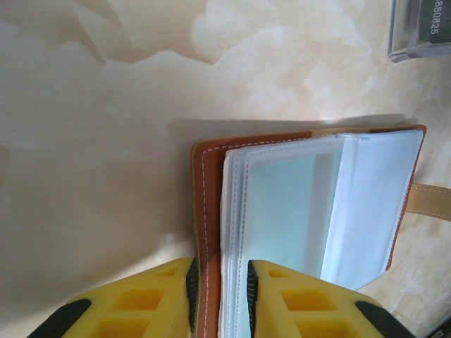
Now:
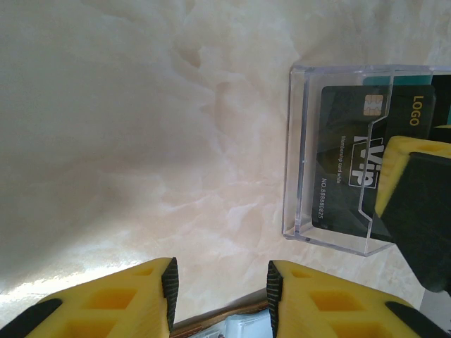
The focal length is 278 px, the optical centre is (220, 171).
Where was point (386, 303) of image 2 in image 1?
on the gripper
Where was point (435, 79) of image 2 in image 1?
out of view
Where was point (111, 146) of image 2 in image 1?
out of view
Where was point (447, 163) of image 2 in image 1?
out of view
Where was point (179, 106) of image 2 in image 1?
out of view
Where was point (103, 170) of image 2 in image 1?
out of view
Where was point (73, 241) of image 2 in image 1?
out of view
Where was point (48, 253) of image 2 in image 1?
out of view
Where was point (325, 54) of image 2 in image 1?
out of view
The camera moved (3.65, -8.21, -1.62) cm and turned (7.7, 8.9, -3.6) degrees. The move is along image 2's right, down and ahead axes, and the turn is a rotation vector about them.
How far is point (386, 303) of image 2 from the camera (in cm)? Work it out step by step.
In image 1: it moves with the camera, so can't triangulate
Depth by eye: about 6.2 cm
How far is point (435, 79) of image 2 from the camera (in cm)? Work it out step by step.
In image 1: out of view, so can't triangulate
Depth by eye: about 13.1 cm
